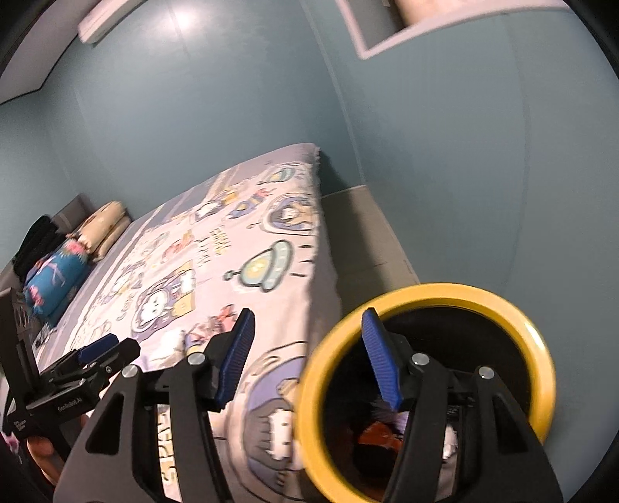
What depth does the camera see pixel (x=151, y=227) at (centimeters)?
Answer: 125.9 centimeters.
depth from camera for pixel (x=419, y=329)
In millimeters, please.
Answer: 272 millimeters.
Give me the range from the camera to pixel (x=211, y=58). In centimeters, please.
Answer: 110.9 centimeters.
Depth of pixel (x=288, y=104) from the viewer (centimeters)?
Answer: 136.8 centimeters.
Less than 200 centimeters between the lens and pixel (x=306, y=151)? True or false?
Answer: True.
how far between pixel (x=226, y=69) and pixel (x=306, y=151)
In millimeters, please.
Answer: 839 millimeters.
